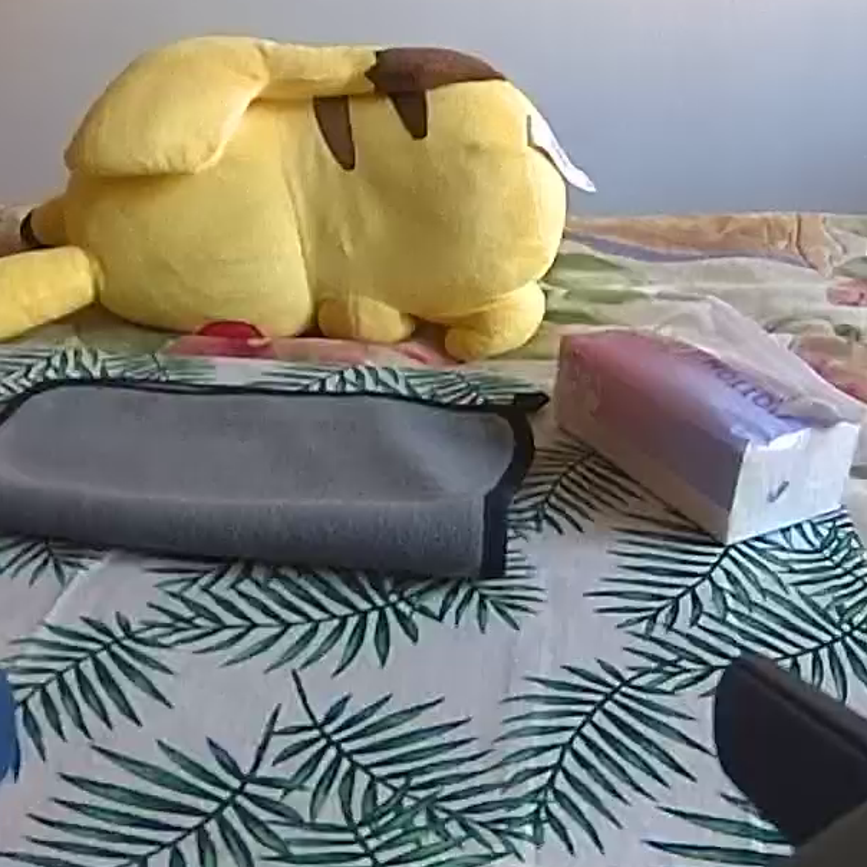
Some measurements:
The side of the image the pink tissue pack must move toward to reach the big yellow plush toy is the left.
Carrying the pink tissue pack to the gray towel @ (264, 475) means a horizontal move to the left in the frame.
the big yellow plush toy is the destination; in depth from the camera, the pink tissue pack goes farther
The way the gray towel @ (264, 475) must go, vertically in the frame, to land at the big yellow plush toy is up.
the on-screen vertical direction for getting the big yellow plush toy to the pink tissue pack is down
